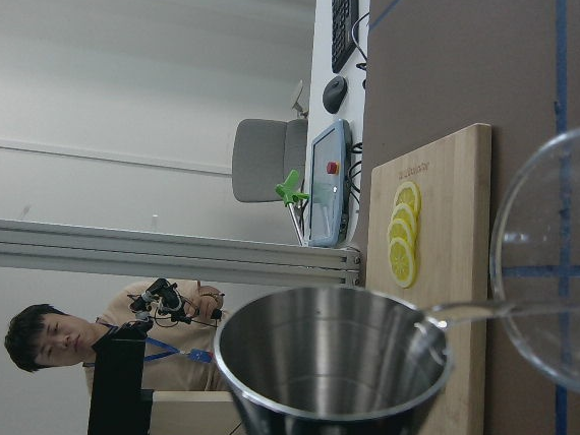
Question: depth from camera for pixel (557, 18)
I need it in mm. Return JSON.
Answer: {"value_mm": 390}

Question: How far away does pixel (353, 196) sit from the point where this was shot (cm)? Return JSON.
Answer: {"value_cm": 105.3}

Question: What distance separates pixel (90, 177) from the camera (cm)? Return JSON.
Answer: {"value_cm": 251.1}

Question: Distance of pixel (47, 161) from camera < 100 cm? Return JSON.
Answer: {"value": false}

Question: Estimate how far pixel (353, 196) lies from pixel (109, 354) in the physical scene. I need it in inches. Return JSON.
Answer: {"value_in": 28.9}

